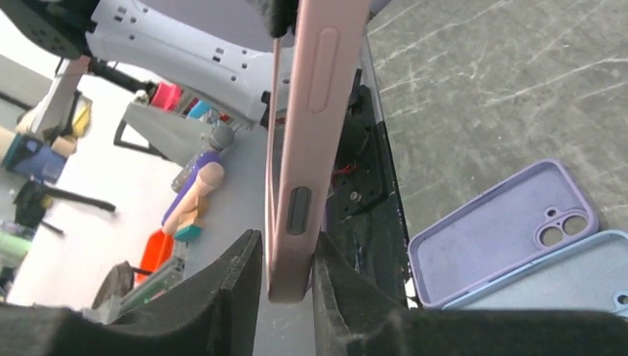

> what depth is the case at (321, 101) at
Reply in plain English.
Its depth is about 3.4 inches.
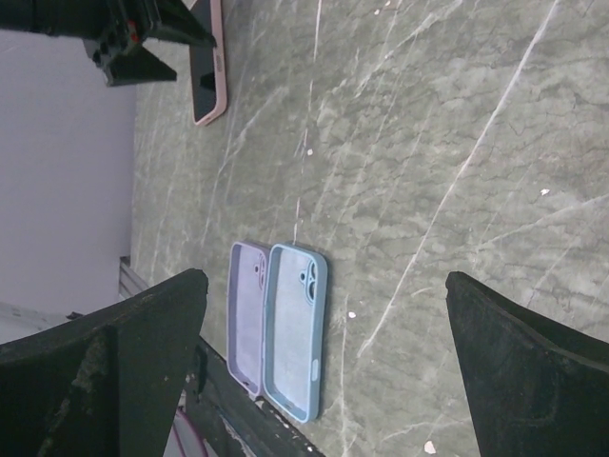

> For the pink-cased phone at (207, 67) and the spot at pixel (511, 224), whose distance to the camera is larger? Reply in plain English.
The pink-cased phone at (207, 67) is the more distant one.
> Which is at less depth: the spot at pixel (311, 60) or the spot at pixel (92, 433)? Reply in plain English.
It's the spot at pixel (92, 433).
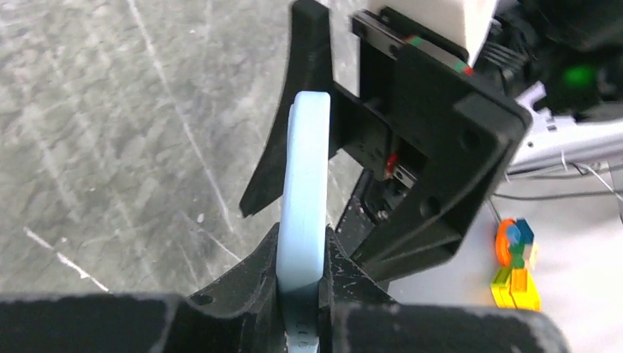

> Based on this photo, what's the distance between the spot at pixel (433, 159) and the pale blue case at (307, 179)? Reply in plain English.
About 2.5 inches, straight-line.
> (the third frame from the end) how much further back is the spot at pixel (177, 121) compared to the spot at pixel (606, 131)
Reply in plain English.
Depth difference is 26.5 inches.
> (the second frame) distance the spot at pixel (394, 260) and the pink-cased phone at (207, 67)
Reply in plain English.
Approximately 13.8 inches.
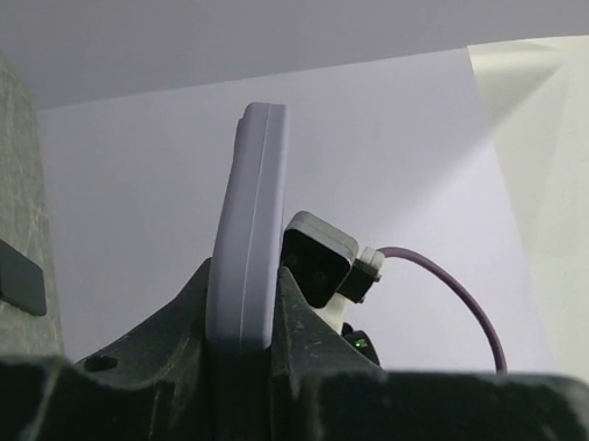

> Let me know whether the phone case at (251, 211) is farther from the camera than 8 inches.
No
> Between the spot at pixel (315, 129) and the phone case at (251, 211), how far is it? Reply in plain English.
It comes to 34.8 inches.
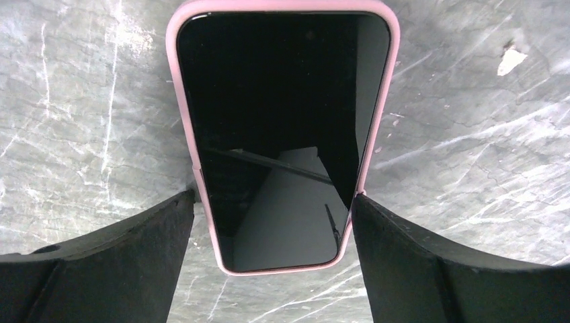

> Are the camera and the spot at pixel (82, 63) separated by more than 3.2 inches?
Yes
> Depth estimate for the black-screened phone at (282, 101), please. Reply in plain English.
It's about 4.4 inches away.
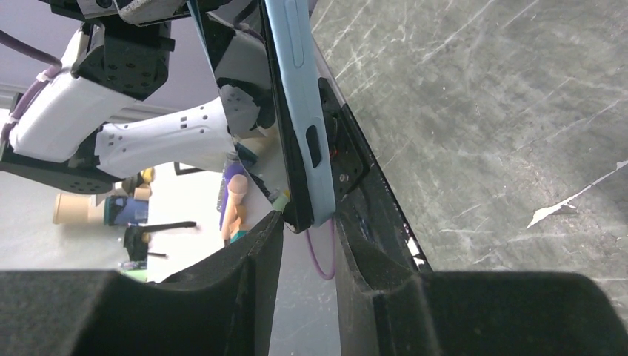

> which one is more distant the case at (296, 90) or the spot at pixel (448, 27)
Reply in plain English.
The spot at pixel (448, 27), it's more distant.
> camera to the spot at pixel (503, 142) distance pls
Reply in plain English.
I'd estimate 10.3 inches.
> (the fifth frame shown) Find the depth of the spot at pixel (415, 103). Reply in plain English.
The depth is 4.9 inches.
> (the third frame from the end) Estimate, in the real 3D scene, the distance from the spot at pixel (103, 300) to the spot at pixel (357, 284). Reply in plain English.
roughly 25.6 inches
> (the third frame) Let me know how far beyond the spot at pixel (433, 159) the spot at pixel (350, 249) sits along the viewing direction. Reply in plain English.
About 11.5 inches further away.
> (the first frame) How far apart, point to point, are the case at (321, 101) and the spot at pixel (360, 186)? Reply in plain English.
~16.8 inches
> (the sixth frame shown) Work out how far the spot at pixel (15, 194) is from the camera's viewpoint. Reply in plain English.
98.3 inches from the camera.
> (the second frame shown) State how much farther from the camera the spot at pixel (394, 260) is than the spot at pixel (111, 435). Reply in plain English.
The spot at pixel (394, 260) sits 7.6 inches further back.
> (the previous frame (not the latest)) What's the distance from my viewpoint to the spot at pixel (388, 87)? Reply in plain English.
The depth is 4.6 inches.
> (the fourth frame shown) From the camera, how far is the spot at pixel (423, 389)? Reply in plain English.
The camera is 1.3 inches from the spot at pixel (423, 389).
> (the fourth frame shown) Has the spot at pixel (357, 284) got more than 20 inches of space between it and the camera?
No
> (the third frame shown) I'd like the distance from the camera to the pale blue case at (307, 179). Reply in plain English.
It's 4.2 inches away.
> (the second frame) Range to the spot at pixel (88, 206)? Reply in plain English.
It's roughly 30.5 inches from the lens.
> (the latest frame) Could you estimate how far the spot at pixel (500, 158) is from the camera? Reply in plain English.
It's roughly 10.3 inches from the lens.
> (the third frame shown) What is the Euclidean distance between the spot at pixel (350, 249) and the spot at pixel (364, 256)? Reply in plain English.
Best guess: 10.9 inches.
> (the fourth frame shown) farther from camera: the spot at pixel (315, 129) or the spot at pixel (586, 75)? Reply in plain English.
The spot at pixel (586, 75) is farther.
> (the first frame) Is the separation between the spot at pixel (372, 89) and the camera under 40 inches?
Yes
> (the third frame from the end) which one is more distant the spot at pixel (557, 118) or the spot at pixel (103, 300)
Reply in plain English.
The spot at pixel (557, 118) is deeper.
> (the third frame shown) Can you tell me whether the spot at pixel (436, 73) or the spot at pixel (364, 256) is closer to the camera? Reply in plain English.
Should be the spot at pixel (436, 73).
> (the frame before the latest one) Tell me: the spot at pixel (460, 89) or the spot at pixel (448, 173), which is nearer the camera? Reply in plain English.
It looks like the spot at pixel (460, 89) is nearer.
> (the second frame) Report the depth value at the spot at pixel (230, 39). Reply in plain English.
Roughly 18.5 inches.
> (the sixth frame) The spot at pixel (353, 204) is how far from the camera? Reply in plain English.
Its depth is about 16.8 inches.
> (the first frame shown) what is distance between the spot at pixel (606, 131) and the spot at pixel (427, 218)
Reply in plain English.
Estimated: 6.4 inches.
